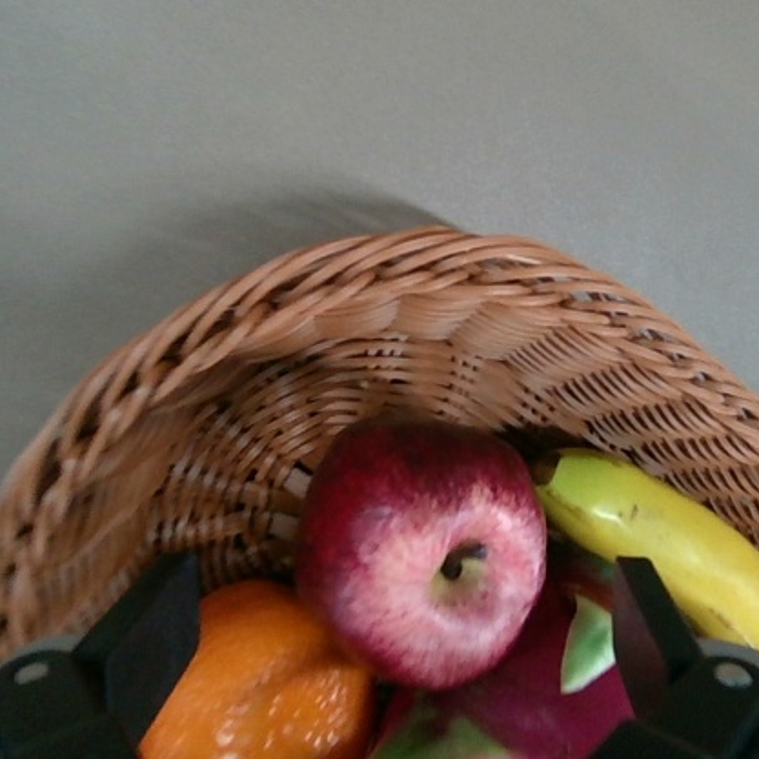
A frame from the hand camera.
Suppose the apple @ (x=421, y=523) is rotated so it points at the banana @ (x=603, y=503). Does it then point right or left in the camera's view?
Right
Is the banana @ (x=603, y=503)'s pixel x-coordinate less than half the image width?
No
